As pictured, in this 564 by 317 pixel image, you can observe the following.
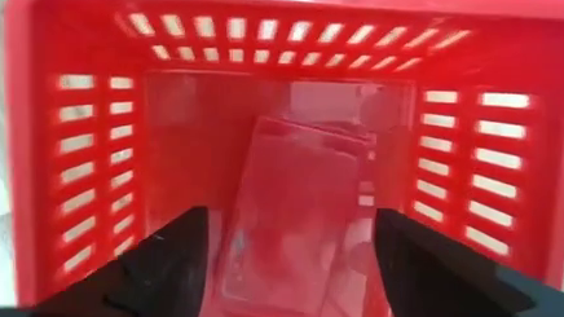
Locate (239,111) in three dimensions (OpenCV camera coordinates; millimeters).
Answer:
(-14, -15, 134)

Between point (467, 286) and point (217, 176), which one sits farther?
point (217, 176)

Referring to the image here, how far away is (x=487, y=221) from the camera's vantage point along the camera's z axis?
10.9 centimetres

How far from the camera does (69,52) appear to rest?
0.088 meters

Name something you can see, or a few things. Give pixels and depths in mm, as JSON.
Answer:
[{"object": "red basket", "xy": [73, 164], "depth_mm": 94}]

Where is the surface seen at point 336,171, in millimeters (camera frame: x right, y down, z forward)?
(18, 4, 140)

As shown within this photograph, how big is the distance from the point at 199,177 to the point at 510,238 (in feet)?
0.290

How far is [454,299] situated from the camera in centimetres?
7.3

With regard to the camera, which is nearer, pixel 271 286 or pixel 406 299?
pixel 406 299

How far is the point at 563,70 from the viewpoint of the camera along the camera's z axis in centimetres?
8.7

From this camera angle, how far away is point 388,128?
0.140 metres

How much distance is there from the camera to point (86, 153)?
0.099 meters

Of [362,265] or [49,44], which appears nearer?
[49,44]

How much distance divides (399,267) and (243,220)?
6.0 cm

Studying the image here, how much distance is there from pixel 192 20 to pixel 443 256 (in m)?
0.068

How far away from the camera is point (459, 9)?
3.18 inches

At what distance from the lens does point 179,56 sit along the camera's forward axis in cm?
11.7

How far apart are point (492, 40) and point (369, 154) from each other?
0.180 ft
